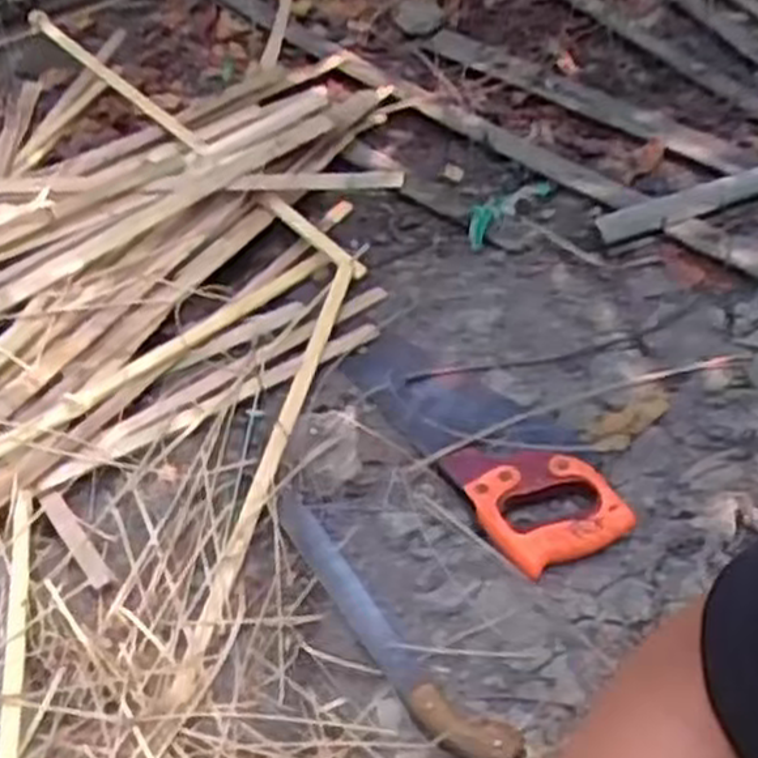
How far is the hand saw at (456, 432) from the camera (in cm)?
99.3
